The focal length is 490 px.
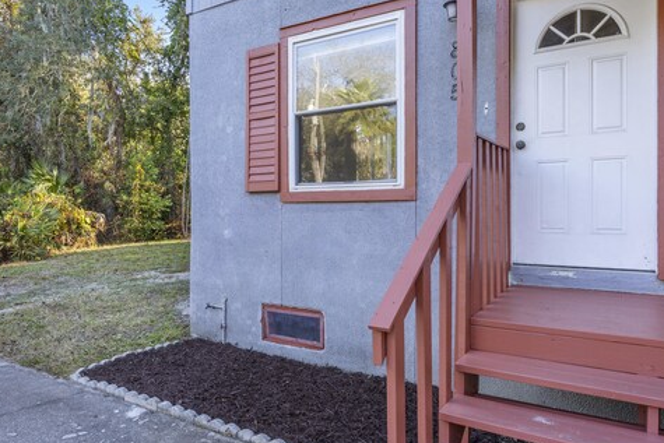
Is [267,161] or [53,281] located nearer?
[267,161]

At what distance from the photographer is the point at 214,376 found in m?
3.51

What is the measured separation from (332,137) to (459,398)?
216 cm

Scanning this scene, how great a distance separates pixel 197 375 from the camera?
3.52 meters

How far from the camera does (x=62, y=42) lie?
386 inches

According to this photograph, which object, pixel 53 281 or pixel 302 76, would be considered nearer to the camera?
pixel 302 76

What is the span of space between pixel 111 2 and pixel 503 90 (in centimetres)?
1054

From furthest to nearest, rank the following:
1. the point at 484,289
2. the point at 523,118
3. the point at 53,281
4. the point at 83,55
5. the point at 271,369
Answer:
1. the point at 83,55
2. the point at 53,281
3. the point at 271,369
4. the point at 523,118
5. the point at 484,289

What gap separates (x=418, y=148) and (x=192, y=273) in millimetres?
2418

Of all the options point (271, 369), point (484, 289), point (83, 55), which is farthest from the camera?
point (83, 55)

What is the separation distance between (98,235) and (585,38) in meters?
11.1

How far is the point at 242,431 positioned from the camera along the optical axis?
2.72 metres

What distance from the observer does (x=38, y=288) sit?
6496mm

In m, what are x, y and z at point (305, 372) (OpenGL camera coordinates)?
(-0.20, -1.08, -3.60)

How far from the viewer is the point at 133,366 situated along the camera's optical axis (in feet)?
12.1

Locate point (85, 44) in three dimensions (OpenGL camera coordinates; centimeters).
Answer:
(-528, 381, -1011)

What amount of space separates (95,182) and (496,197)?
1112cm

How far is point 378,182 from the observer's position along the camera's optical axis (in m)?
3.49

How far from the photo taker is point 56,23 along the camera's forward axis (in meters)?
9.83

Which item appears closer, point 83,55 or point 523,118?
point 523,118

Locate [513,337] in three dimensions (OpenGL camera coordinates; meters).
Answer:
(0.79, -0.50, -2.23)

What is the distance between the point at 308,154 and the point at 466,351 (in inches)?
82.2

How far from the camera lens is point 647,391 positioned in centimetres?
190
